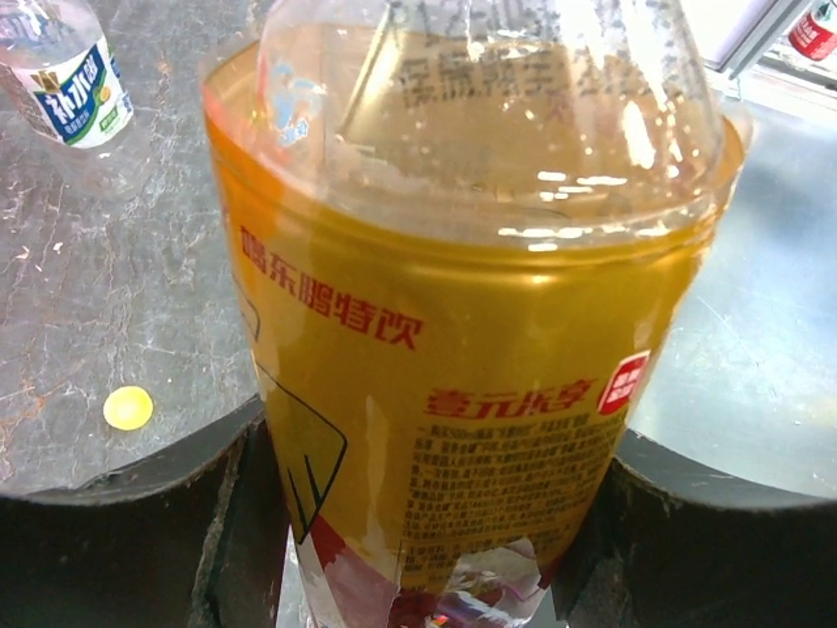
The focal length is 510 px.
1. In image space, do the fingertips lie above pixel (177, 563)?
Yes.
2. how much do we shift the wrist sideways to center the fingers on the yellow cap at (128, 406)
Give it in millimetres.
Left 218 mm.
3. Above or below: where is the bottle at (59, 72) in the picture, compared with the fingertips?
Above.
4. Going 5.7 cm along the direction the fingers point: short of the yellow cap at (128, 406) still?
Yes.
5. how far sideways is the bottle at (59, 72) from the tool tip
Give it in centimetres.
Left 23.7 cm.
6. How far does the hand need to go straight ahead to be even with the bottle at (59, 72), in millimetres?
256 mm.
